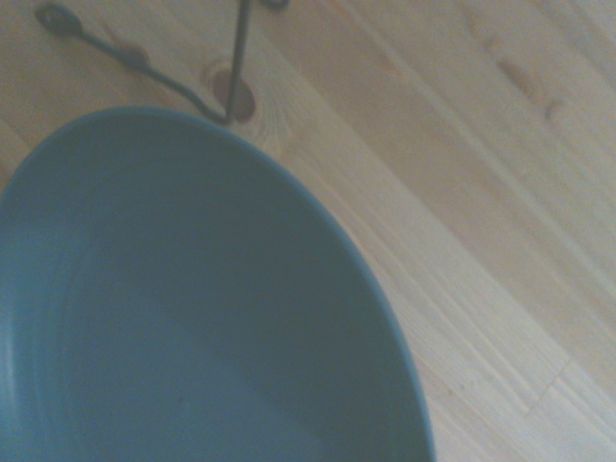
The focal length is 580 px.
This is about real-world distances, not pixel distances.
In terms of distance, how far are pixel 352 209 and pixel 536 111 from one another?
13.8 cm

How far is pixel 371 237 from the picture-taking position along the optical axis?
14.09 inches

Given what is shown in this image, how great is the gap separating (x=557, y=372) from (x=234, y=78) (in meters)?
0.270

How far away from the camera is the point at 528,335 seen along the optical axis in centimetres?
36.6

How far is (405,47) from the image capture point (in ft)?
1.221

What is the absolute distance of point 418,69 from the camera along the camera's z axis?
1.219 ft

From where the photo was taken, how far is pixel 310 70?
0.361 m

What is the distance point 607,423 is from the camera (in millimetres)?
367

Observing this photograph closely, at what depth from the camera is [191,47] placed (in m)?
0.357

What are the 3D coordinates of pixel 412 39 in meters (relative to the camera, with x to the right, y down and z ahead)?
(0.068, -0.126, 0.373)

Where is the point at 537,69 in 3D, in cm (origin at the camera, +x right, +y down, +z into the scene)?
(15.1, -10.9, 38.2)

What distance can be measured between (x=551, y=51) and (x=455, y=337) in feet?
0.647

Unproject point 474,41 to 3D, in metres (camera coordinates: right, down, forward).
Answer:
(0.109, -0.127, 0.378)

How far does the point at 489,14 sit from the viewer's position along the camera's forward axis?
38.1 cm

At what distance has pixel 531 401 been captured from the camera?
0.362 m

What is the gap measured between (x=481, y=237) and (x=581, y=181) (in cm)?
7.8

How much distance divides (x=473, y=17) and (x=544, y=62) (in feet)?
0.180

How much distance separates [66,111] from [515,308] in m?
0.297
